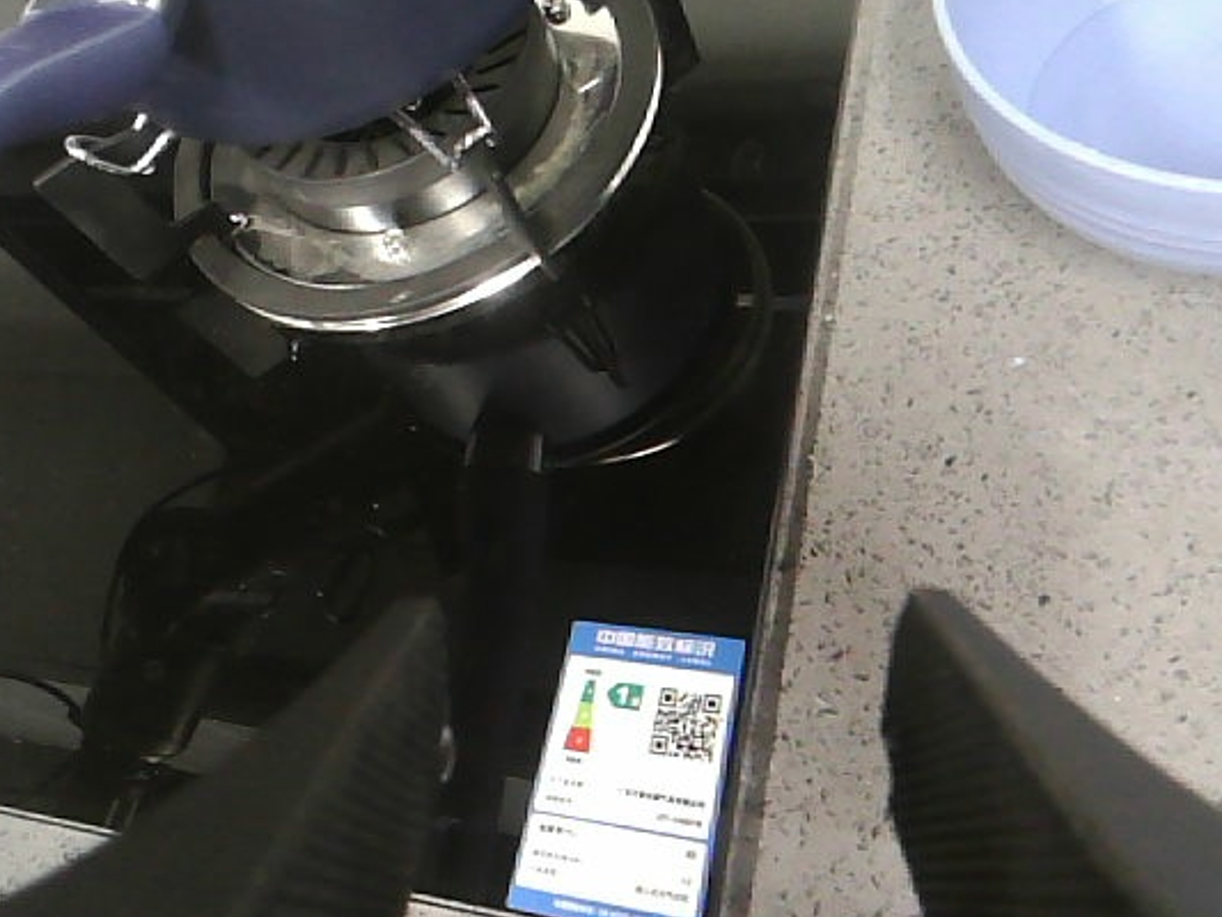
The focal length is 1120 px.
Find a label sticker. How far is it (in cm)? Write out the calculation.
Position in the image: (629, 789)
Endpoints: (542, 757), (722, 795)
Size in pixels = sqrt((722 - 542)**2 + (795 - 757)**2) = 184 px
Real size ~ 4.5 cm
Depth = focal length * real size / size in pixels = 1120 * 4.5 / 184 = 27.4 cm
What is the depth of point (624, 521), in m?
0.303
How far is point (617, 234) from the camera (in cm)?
35.5
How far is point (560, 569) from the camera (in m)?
0.300
